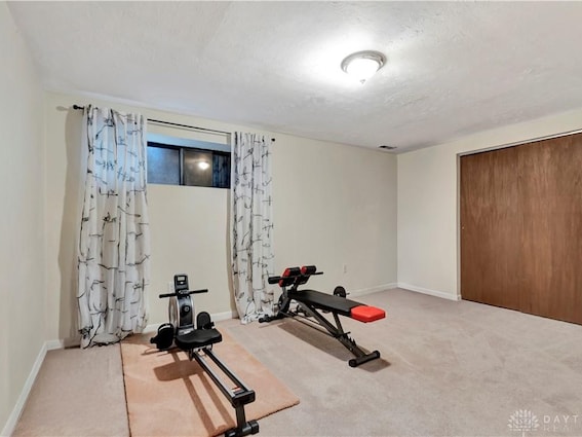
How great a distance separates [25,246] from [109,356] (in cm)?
115

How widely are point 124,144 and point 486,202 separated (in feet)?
14.5

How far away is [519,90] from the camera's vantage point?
9.03 ft

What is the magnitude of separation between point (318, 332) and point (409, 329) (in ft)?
3.13

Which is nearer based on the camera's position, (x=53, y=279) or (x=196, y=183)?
(x=53, y=279)

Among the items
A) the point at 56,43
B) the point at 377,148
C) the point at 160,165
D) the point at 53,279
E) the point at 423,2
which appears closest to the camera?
the point at 423,2

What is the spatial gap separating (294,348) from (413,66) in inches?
99.7

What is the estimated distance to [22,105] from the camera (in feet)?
6.73

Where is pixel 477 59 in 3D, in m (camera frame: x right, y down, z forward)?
(1.34, -1.14, 2.21)

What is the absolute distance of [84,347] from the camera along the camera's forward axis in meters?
2.79

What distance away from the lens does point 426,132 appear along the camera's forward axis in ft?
13.3

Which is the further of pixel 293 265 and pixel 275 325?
pixel 293 265

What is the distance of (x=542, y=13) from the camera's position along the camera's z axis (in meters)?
1.72

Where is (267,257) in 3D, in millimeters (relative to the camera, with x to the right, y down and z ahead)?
(-287, 476, 3788)

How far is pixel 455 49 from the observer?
82.1 inches

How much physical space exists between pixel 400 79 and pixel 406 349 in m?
2.32

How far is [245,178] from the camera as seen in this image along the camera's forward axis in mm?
3651

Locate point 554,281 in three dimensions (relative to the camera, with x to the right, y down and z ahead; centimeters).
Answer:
(304, 72, 355)

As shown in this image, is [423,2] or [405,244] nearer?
[423,2]

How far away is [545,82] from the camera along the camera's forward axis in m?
2.59

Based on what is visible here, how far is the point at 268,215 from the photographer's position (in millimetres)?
3811

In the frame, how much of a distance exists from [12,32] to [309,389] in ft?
9.43

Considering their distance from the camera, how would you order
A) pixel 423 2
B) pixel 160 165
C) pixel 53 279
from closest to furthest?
pixel 423 2
pixel 53 279
pixel 160 165
